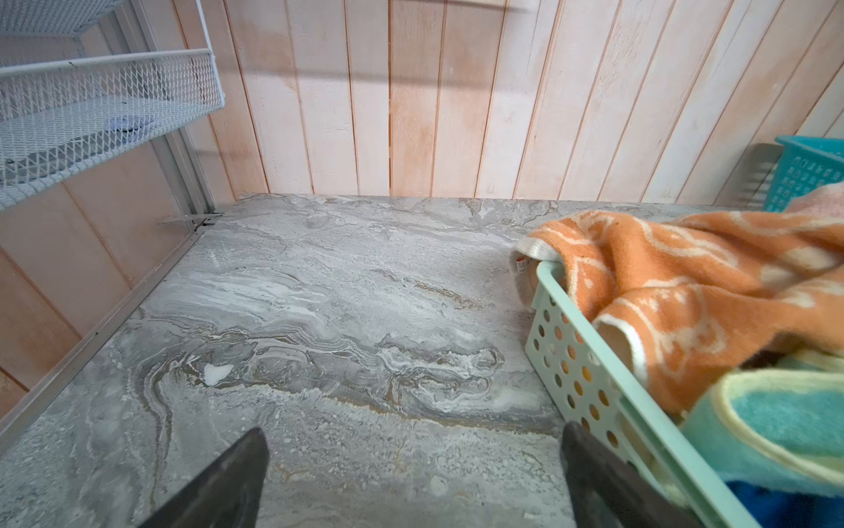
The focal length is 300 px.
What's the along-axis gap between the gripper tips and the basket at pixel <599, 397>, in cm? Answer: 5.4 centimeters
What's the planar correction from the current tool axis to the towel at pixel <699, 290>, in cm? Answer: 16.2 centimeters to the right and 0.5 centimeters up
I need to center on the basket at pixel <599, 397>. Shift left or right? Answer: right
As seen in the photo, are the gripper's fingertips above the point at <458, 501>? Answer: yes
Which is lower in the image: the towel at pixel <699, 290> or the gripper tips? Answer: the gripper tips
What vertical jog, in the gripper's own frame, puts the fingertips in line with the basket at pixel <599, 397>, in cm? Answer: 4.4 centimeters down
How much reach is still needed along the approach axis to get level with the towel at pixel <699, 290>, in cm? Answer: 8.0 centimeters
